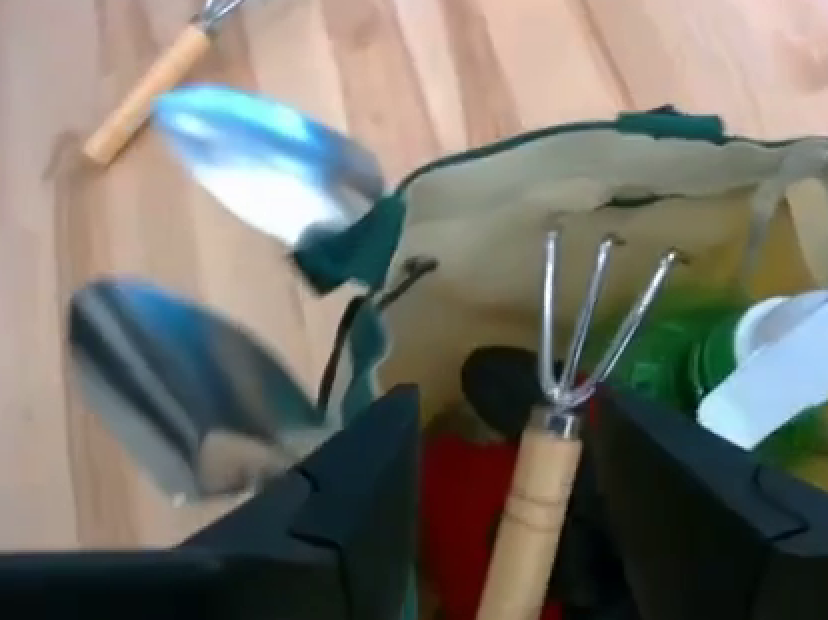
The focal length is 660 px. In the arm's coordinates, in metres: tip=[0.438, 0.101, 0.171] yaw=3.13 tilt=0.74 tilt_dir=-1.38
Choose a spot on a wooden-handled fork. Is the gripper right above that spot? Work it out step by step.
Wooden-handled fork: pixel (561, 383)
Going straight down, the gripper lands at: (544, 466)
Error right in the picture ≈ 0.005 m
Error up in the picture ≈ 0.021 m
Picture right, in the arm's axes = (cos(yaw), sin(yaw)) = (cos(3.13), sin(3.13)) = (-1.000, 0.012)
Picture up, in the arm's axes = (-sin(yaw), cos(yaw)) = (-0.012, -1.000)
Move = error right × picture right + error up × picture up = 0.005 × (-1.000, 0.012) + 0.021 × (-0.012, -1.000) = (-0.005, -0.021) m
New position = tip + move = (0.438, 0.101) + (-0.005, -0.021) = (0.433, 0.080) m
Length of the move = √((-0.005)² + (-0.021)²) = 0.022 m
Lined up (within 0.02 m)? 0.022 ≥ 0.02, so no
